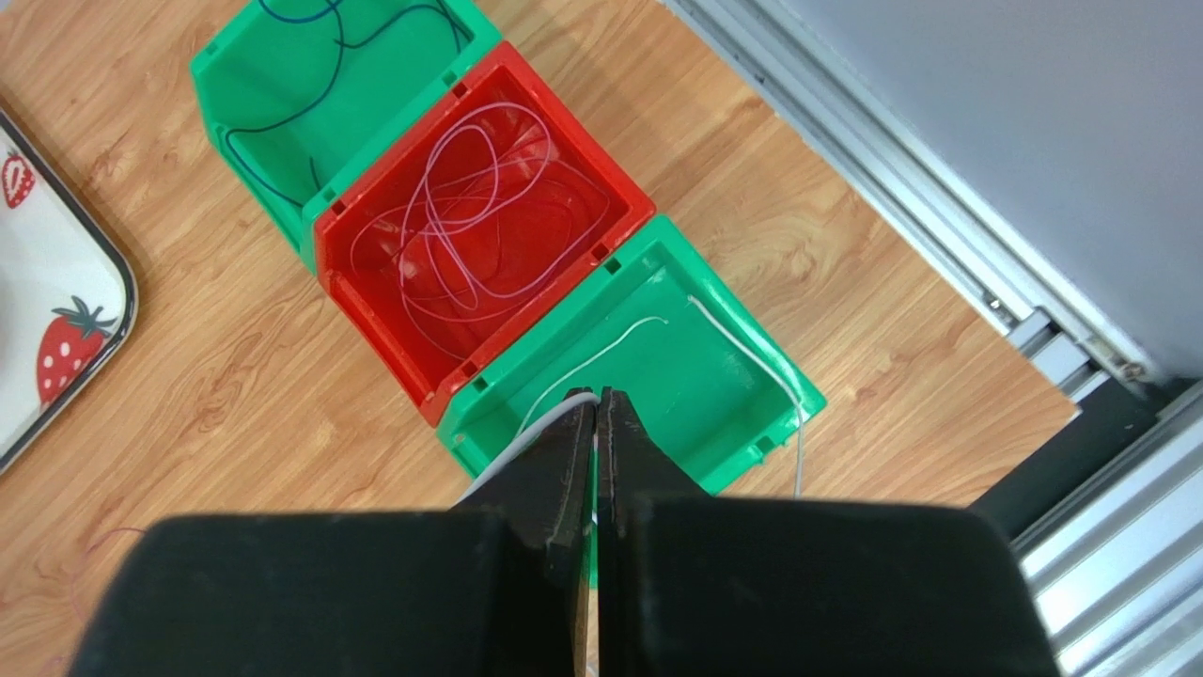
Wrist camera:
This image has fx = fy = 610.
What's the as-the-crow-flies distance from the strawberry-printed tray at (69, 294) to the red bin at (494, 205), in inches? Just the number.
12.8
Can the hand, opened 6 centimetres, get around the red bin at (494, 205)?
Nope.
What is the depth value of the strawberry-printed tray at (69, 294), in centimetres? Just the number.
43.5
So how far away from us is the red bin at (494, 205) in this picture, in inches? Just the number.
15.1
